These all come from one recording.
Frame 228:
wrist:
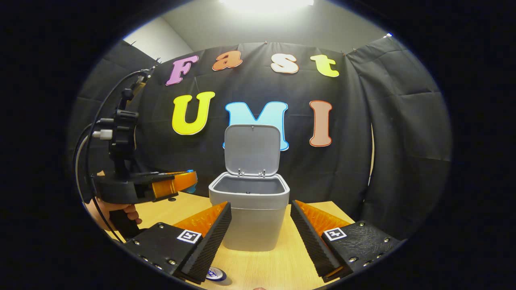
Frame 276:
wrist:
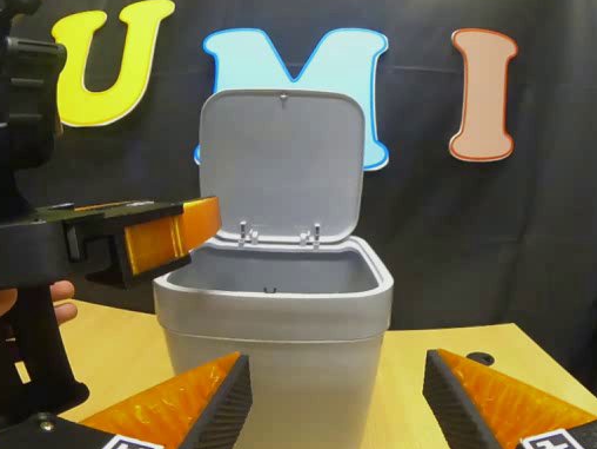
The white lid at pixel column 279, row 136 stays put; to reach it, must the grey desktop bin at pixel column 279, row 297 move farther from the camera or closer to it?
farther
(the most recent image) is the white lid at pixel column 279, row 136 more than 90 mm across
yes
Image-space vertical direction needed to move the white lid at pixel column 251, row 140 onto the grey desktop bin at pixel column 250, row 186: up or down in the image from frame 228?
down
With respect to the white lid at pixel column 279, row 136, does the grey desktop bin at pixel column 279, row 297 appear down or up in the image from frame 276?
down
